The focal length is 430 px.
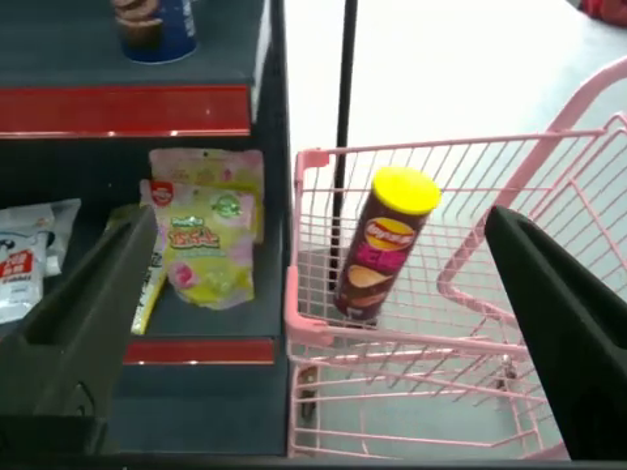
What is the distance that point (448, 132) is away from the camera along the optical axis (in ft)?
6.932

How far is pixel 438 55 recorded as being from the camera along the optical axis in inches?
101.03

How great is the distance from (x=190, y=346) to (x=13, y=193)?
48.9cm

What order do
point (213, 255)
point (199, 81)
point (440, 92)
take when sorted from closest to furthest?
point (199, 81), point (213, 255), point (440, 92)

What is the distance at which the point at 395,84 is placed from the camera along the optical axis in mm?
2380

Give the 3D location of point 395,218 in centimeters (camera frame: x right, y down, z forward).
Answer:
(8.1, -1.6, 43.4)

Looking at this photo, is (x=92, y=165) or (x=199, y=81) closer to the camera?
(x=199, y=81)

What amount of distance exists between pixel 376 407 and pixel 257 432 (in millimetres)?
332

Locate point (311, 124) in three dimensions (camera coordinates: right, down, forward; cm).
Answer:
(-1.2, -52.6, 204.3)

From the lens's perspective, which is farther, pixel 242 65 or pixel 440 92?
pixel 440 92

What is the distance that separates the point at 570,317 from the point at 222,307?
0.634 m

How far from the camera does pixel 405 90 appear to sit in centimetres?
234.7

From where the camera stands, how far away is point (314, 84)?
2.239 metres

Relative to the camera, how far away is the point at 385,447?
3.454ft

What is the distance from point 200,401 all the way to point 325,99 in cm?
163.4

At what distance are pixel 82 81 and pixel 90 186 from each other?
0.505 meters

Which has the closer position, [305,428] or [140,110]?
[140,110]

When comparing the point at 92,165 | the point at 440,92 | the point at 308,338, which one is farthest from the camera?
the point at 440,92

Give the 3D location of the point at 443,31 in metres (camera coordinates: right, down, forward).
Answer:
(0.812, -1.278, 2.736)

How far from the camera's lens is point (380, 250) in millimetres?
472

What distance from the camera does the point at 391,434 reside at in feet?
3.507

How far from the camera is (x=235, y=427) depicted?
3.067 ft

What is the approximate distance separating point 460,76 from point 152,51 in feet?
7.945
